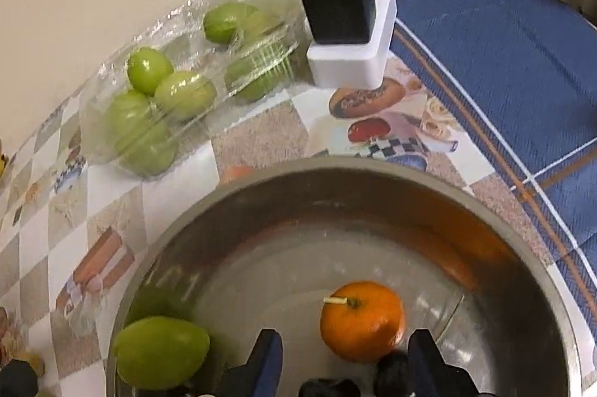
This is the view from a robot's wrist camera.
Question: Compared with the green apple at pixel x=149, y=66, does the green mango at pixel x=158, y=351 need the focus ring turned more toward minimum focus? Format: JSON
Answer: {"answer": "yes"}

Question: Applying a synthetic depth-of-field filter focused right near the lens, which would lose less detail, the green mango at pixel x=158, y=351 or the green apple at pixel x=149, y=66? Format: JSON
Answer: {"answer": "the green mango"}

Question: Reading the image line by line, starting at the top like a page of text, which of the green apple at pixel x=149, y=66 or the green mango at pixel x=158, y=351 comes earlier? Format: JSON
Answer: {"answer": "the green apple"}

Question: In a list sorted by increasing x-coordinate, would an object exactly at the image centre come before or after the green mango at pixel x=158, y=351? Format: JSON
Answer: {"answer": "after"}

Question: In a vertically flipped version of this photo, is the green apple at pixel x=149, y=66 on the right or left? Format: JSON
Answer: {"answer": "left"}

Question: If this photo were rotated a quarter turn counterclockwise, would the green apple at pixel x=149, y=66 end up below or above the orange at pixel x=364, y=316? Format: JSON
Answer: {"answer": "below"}

